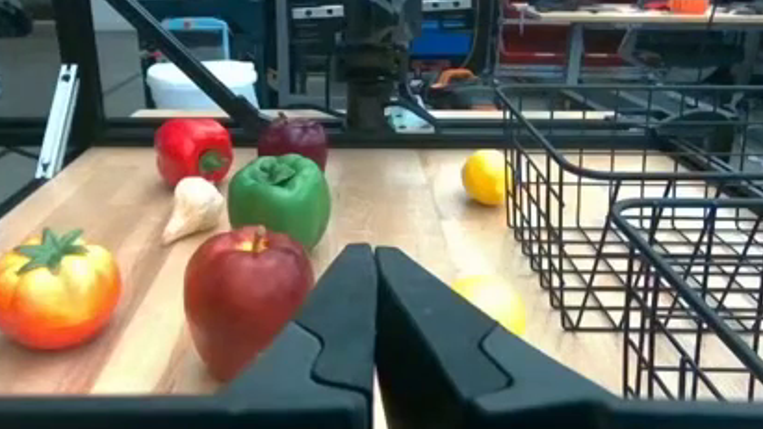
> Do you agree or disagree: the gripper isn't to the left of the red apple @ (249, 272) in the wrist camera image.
agree
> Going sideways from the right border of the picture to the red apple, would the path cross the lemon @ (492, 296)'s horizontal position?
yes
